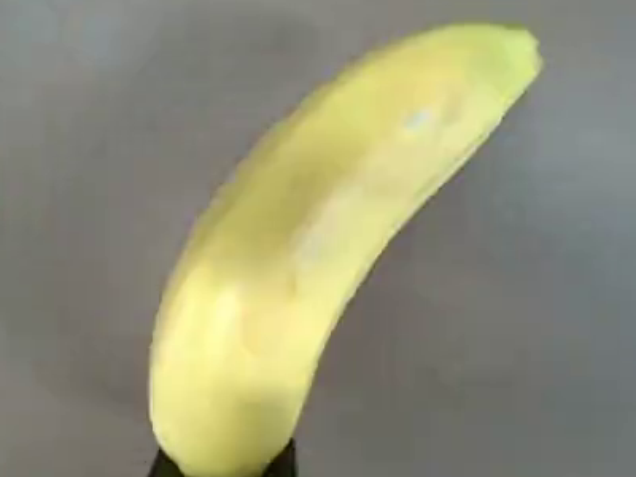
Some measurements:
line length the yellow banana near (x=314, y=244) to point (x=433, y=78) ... 4.5 cm
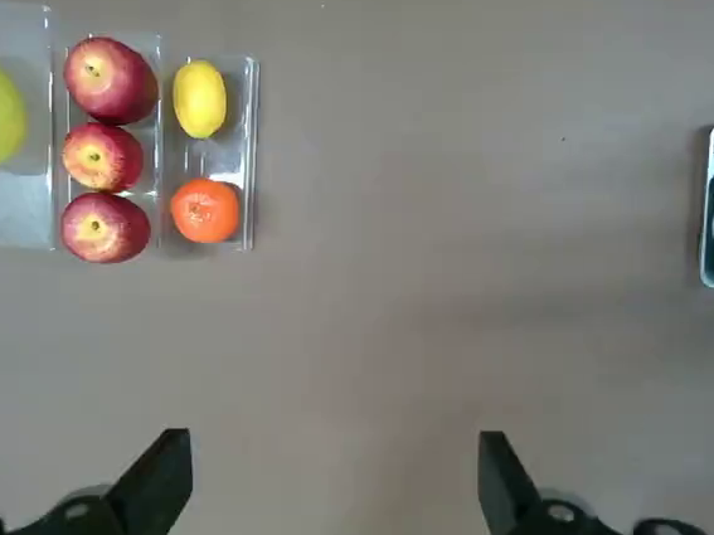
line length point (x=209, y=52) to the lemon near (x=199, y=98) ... 10.5 cm
